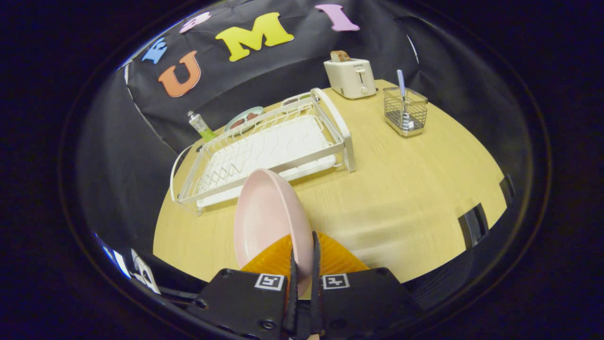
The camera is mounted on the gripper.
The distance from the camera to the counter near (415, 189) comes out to 8.2 inches.
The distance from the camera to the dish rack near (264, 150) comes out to 15.7 inches.
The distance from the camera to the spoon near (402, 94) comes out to 10.0 inches.
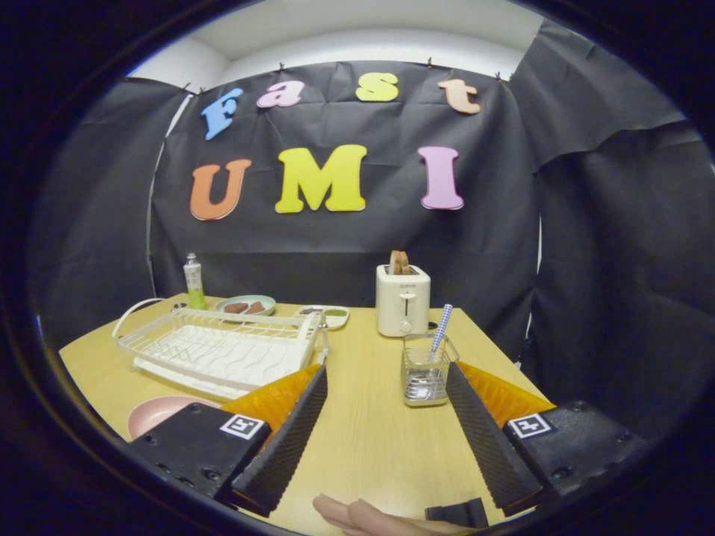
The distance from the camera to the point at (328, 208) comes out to 34.1 inches.
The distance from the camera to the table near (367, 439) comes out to 8.9 inches.
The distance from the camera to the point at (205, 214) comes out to 34.7 inches.
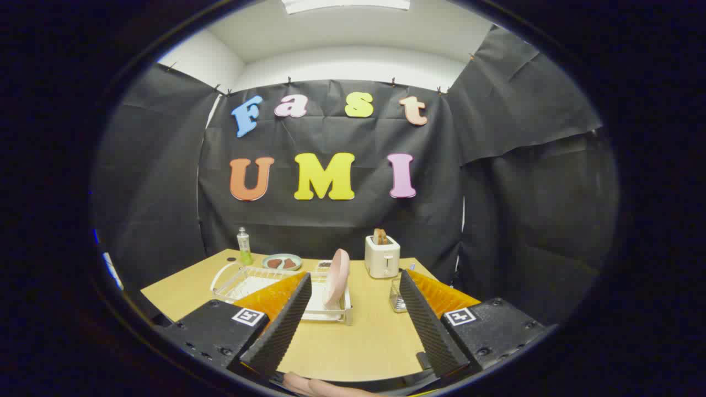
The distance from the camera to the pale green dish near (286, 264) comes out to 30.2 inches.
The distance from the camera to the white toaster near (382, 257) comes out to 27.0 inches.
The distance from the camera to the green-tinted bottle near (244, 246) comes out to 27.7 inches.
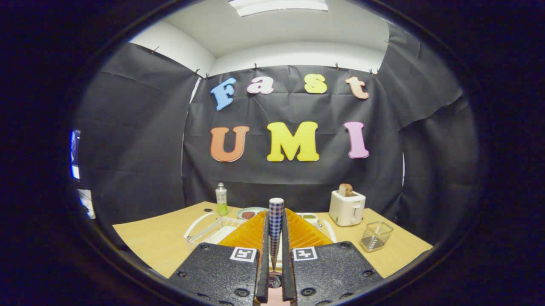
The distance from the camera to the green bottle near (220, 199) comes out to 25.7 inches.
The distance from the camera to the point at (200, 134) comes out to 38.9 inches.
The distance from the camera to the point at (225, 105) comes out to 39.9 inches.
